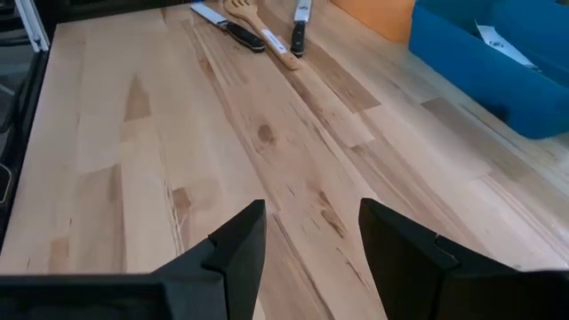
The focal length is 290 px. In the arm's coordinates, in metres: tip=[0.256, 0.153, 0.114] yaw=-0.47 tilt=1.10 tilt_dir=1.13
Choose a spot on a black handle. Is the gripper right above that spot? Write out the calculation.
Black handle: pixel (245, 38)
Spot straight below the gripper: (316, 309)
Error right in the image ≈ -0.093 m
Error up in the image ≈ 0.398 m
Image right, in the arm's axes = (cos(yaw), sin(yaw)) = (cos(-0.47), sin(-0.47)) = (0.892, -0.453)
Image up, in the arm's axes = (-sin(yaw), cos(yaw)) = (0.453, 0.892)
Move = error right × image right + error up × image up = -0.093 × (0.892, -0.453) + 0.398 × (0.453, 0.892) = (0.097, 0.397) m
Goal = tip + move = (0.256, 0.153) + (0.097, 0.397) = (0.353, 0.550) m
Length of the move = √(0.097² + 0.397²) = 0.409 m
Lined up (within 0.02 m)? 0.409 ≥ 0.02, so no
